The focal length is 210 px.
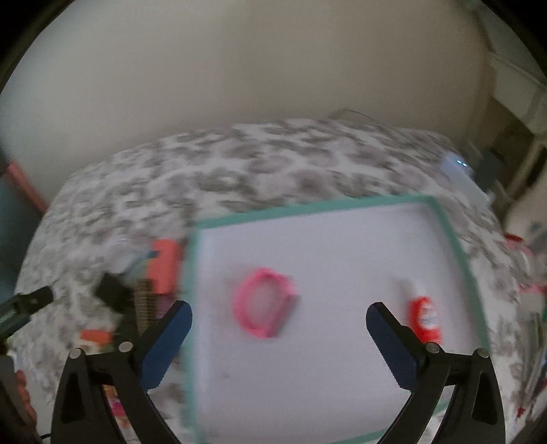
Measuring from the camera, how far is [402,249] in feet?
0.674

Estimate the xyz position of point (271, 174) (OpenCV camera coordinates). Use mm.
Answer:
(-9, -96, 292)

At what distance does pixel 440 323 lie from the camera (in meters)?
0.156

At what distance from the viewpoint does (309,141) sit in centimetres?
32.8

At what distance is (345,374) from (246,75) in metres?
0.510

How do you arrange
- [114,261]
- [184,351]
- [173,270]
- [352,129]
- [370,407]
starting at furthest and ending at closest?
[352,129]
[114,261]
[173,270]
[184,351]
[370,407]

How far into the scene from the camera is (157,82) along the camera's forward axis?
32.8 cm

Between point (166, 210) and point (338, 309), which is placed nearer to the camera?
point (338, 309)

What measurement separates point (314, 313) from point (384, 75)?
462 mm

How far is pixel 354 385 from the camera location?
14.4cm

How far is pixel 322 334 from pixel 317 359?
2.4 cm

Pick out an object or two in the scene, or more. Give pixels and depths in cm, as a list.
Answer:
- teal-rimmed tray [458, 246]: 17.1 cm

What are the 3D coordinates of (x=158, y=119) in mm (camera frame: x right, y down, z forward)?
(-305, -311, 411)

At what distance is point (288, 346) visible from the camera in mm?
172

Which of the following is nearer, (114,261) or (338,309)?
(338,309)

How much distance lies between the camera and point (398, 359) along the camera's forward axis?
2.54 inches

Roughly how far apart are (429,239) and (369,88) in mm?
339

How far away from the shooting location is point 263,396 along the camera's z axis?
0.149 metres
